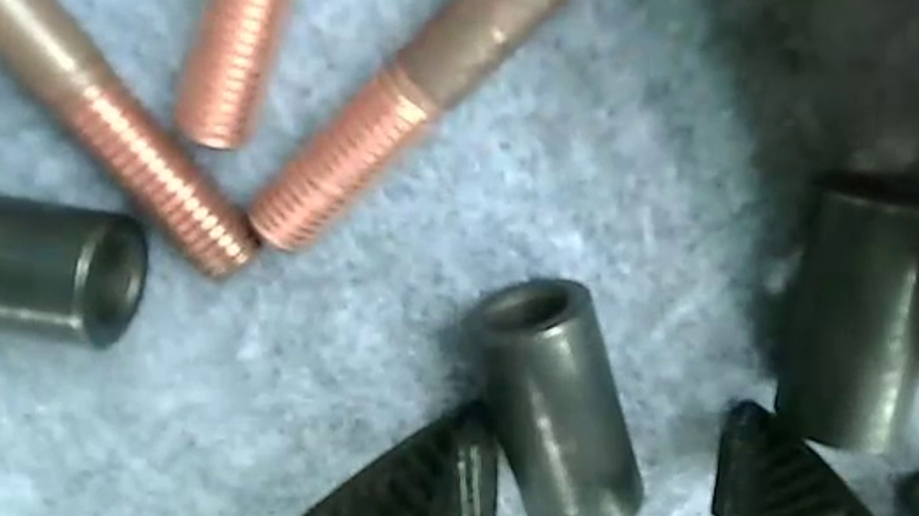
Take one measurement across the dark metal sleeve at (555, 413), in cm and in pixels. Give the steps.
Real size: about 1.7 cm
Edge pixels: (495, 430), (617, 397)
Size in pixels = sqrt((617 - 495)^2 + (430 - 397)^2) = 126 px
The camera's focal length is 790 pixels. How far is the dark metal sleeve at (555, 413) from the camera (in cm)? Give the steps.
Distance = focal length * real size / size in pixels = 790 * 1.7 / 126 = 10.7 cm
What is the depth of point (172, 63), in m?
0.099
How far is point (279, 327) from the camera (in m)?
0.114
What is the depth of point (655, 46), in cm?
9.9
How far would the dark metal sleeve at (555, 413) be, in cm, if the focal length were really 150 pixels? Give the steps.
Distance = focal length * real size / size in pixels = 150 * 1.7 / 126 = 2.0 cm
